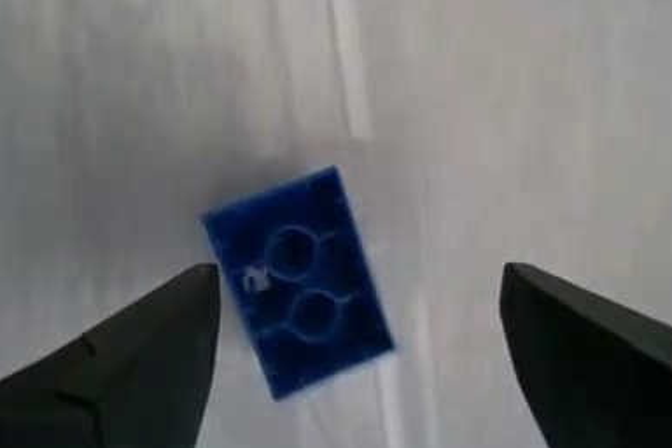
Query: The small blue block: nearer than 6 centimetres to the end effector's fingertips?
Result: yep
